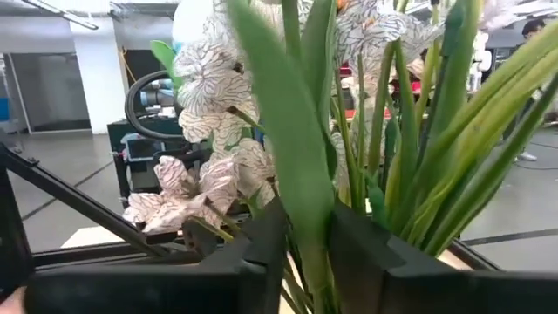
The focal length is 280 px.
[request] depth check: the spot at x=77, y=197 vs the spot at x=121, y=176, which is farther
[reply] spot at x=121, y=176
[request] Which is farther away in this picture, the spot at x=280, y=237 or the spot at x=125, y=23?
[reply] spot at x=125, y=23
[request] Which of the spot at x=40, y=109 and the spot at x=360, y=223 is at the front, depth-wise?
[reply] spot at x=360, y=223
[request] Estimate the distance from the camera to the spot at x=361, y=229. Use centimeters.
[reply] 7.6
[request] Tell me the distance between the spot at x=125, y=23 and the spot at x=280, y=237. Use centimeters.
[reply] 508.4
